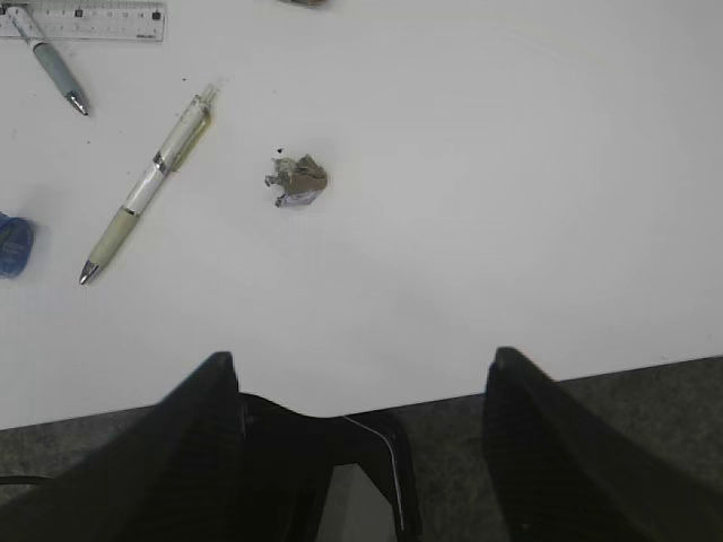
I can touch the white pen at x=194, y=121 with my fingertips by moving 10.0 cm to the left, 0.0 cm up and 26.3 cm forward.
